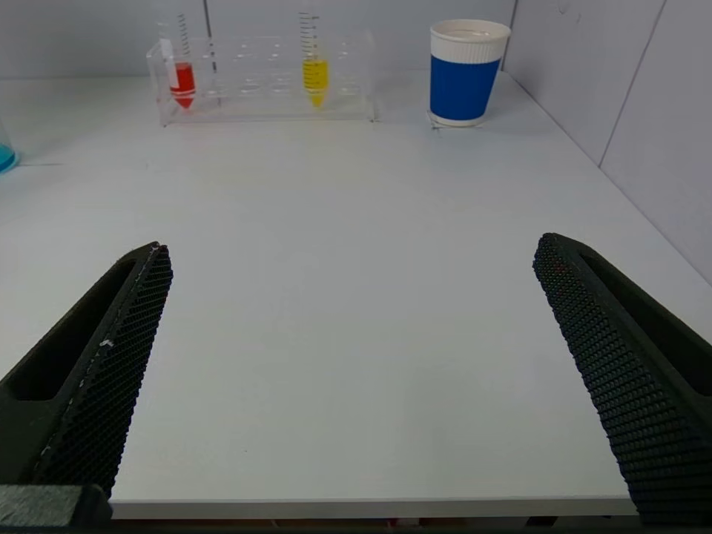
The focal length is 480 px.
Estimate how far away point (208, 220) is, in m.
0.39
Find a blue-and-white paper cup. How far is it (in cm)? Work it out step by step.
Position in the image: (469, 41)
Endpoints: (431, 72), (496, 73)
Size in the image = sqrt((496 - 431)**2 + (73 - 72)**2) = 65 px
Real size ~ 6.3 cm
Depth = focal length * real size / size in the image = 480 * 6.3 / 65 = 46.5 cm
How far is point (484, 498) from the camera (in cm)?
21.0
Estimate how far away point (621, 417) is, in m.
0.09
